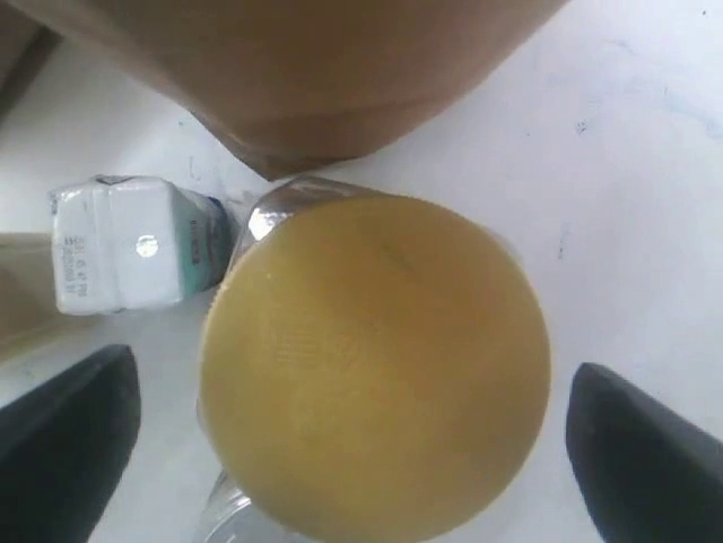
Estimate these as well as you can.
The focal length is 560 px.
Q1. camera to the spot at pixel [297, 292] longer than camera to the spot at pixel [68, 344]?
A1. no

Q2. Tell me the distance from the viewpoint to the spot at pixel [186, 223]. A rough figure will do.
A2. The depth of the spot at pixel [186, 223] is 21 centimeters.

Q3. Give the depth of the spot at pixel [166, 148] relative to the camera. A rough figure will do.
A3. From where the picture was taken, the spot at pixel [166, 148] is about 29 centimeters away.

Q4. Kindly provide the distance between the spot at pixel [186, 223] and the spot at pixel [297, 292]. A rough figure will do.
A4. The distance separating the spot at pixel [186, 223] and the spot at pixel [297, 292] is roughly 9 centimeters.

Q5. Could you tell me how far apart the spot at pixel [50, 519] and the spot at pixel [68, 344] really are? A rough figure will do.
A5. Measured in 3D, the distance from the spot at pixel [50, 519] to the spot at pixel [68, 344] is 25 centimeters.

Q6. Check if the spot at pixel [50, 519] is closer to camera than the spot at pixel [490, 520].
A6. yes

